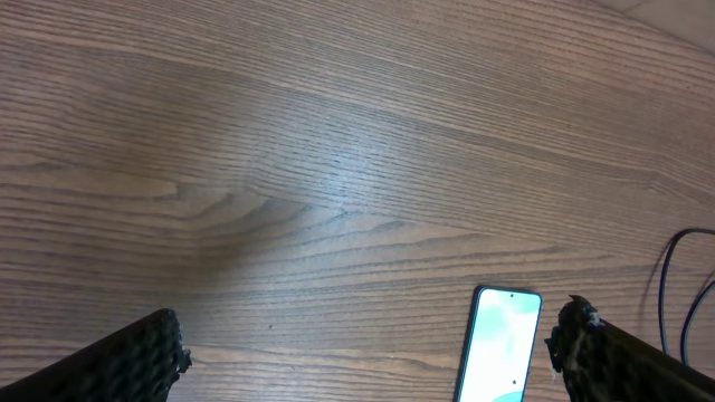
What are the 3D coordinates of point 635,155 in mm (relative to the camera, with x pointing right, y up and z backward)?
(310, 52, -403)

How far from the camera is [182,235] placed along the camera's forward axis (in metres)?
0.27

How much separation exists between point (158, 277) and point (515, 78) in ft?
1.18

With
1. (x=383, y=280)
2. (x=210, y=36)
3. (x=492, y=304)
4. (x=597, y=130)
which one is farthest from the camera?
(x=597, y=130)

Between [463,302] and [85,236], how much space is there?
31.7 centimetres

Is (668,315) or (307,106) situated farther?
(668,315)

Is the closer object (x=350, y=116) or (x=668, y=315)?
(x=350, y=116)

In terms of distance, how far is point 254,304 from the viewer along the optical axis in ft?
0.96

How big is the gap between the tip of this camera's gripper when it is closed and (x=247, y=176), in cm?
21.4

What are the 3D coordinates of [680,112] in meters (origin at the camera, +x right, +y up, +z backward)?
(0.377, 0.106, -0.420)

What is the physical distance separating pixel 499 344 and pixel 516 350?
21mm

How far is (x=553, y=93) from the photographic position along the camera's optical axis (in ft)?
1.20

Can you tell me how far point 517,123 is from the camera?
35.5cm

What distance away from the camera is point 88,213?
0.25 m

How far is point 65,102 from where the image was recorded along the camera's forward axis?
246mm

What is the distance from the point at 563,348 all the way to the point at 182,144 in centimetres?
26.8

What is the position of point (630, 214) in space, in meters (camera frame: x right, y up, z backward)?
(0.308, -0.014, -0.407)

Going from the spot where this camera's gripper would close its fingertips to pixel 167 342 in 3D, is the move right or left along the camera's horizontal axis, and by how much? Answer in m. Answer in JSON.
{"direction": "left", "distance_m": 0.045}

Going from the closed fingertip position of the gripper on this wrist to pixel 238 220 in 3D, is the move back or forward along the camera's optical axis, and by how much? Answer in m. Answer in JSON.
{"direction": "forward", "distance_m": 0.189}

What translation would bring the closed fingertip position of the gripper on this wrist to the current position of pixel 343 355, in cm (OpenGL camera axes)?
(-1.2, -10.0, -22.1)

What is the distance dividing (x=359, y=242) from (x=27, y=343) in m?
0.25

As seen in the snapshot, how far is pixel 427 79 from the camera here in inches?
12.75

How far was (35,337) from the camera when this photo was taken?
249mm

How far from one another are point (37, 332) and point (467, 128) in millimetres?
373

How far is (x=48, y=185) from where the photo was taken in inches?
9.69

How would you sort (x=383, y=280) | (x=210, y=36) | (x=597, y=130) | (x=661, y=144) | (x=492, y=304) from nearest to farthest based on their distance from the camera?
1. (x=210, y=36)
2. (x=383, y=280)
3. (x=492, y=304)
4. (x=597, y=130)
5. (x=661, y=144)

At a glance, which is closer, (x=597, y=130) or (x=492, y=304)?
(x=492, y=304)
